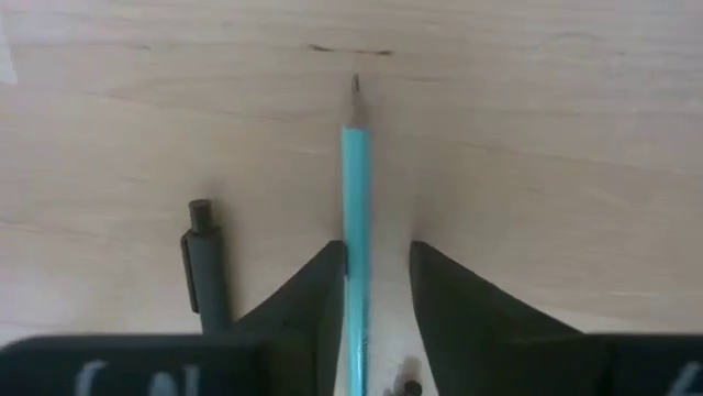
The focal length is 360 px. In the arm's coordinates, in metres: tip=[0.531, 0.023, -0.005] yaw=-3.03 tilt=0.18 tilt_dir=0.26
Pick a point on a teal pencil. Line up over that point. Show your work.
Teal pencil: pixel (354, 187)
Where the gripper would land: (385, 258)
Gap right in the image ≈ -0.010 m
Gap up in the image ≈ 0.022 m
Image right, in the arm's axes = (cos(yaw), sin(yaw)) = (cos(-3.03), sin(-3.03)) = (-0.994, -0.111)
Image up, in the arm's axes = (-sin(yaw), cos(yaw)) = (0.111, -0.994)
Move = gap right * image right + gap up * image up = -0.010 * (-0.994, -0.111) + 0.022 * (0.111, -0.994) = (0.012, -0.021) m
Target = tip + move = (0.531, 0.023) + (0.012, -0.021) = (0.543, 0.002) m
Distance to move = sqrt(0.012^2 + (-0.021)^2) = 0.024 m
Already lined up (within 0.02 m)? 0.024 >= 0.02, so no
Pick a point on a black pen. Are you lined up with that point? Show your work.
Black pen: pixel (203, 270)
Where the gripper would land: (385, 258)
Gap right in the image ≈ -0.056 m
Gap up in the image ≈ -0.005 m
Image right, in the arm's axes = (cos(yaw), sin(yaw)) = (cos(-3.03), sin(-3.03)) = (-0.994, -0.111)
Image up, in the arm's axes = (-sin(yaw), cos(yaw)) = (0.111, -0.994)
Move = gap right * image right + gap up * image up = -0.056 * (-0.994, -0.111) + (-0.005) * (0.111, -0.994) = (0.055, 0.011) m
Target = tip + move = (0.531, 0.023) + (0.055, 0.011) = (0.586, 0.034) m
Distance to move = sqrt(0.055^2 + 0.011^2) = 0.056 m
Lined up (within 0.02 m)? 0.056 >= 0.02, so no
